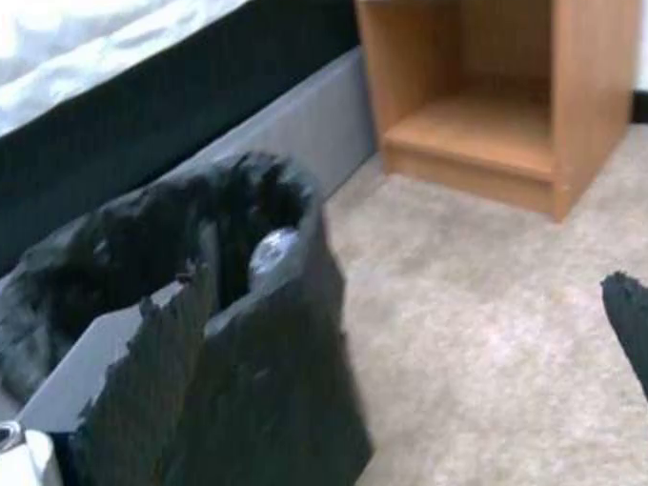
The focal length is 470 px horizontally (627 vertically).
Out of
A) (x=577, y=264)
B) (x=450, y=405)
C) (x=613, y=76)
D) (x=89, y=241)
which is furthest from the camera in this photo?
(x=613, y=76)

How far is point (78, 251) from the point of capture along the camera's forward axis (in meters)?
0.458

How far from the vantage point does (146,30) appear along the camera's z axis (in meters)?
0.692

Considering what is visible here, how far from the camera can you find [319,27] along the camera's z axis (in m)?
0.946

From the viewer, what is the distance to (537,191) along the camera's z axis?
2.458 feet

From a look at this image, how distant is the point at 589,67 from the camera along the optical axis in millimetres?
699

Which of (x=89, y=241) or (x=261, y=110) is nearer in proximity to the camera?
(x=89, y=241)

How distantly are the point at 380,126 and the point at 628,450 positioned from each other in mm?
656

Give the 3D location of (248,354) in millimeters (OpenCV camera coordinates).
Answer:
(-53, 59, 332)

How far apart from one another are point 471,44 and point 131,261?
88.2 cm

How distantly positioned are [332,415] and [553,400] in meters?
0.289

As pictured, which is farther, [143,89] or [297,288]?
[143,89]

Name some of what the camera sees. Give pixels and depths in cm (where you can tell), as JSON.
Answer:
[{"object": "bottle", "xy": [271, 249]}, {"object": "bin", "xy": [273, 394], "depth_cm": 35.2}]

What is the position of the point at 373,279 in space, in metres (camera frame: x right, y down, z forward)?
(0.083, 0.046, 0.765)

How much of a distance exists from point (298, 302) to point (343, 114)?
69.6cm

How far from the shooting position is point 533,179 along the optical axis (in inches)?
29.49

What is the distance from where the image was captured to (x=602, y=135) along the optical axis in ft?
2.555

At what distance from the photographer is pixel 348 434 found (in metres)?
0.402
